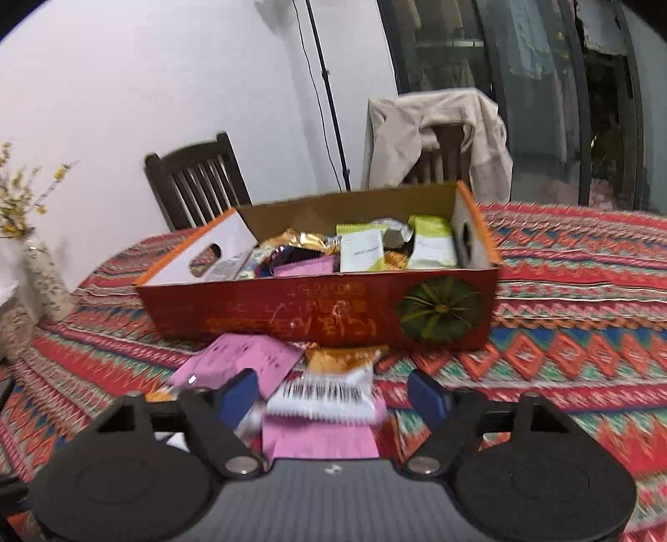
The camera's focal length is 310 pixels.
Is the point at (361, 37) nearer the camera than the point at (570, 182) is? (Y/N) Y
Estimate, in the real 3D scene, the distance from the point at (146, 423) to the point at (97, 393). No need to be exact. roughly 27 centimeters
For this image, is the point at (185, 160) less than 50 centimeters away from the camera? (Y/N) N
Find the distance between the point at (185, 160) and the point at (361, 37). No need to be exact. roughly 124 centimeters
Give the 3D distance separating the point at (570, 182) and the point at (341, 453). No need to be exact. roughly 219 centimeters
